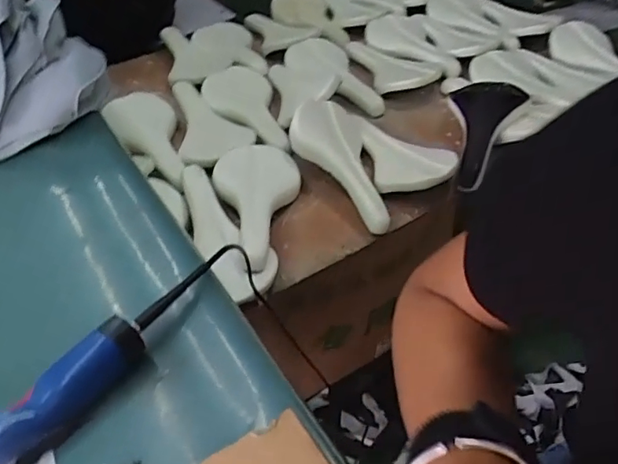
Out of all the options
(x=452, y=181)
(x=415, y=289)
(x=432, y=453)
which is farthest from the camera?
(x=452, y=181)

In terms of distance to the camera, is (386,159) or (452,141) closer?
(386,159)

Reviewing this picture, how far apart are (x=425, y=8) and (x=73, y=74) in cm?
95.1

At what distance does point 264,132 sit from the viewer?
3.391 ft

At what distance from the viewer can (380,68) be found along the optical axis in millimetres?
1140

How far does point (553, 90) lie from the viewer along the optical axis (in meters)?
1.06

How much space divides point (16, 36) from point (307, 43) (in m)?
0.62

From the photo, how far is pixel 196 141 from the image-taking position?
43.28 inches

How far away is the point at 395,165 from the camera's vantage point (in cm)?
90.8

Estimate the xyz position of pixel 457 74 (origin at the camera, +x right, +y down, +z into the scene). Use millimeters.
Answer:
(309, -327, 1141)

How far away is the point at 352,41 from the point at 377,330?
0.67 meters

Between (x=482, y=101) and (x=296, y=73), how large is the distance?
0.35 metres

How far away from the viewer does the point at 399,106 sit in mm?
1081

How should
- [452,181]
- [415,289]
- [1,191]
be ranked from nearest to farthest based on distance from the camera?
[415,289] < [1,191] < [452,181]

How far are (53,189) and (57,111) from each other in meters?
0.11

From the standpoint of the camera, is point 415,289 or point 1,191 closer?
point 415,289

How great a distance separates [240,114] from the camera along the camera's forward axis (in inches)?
41.72

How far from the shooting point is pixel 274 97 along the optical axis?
3.646 feet

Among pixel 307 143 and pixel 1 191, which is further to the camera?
pixel 307 143

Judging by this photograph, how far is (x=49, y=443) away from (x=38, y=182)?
427 mm

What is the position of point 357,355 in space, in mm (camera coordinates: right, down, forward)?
(104, 267, 1187)

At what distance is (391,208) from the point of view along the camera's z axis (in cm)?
89.1

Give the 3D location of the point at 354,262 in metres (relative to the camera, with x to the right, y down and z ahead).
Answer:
(0.073, 0.048, 0.874)
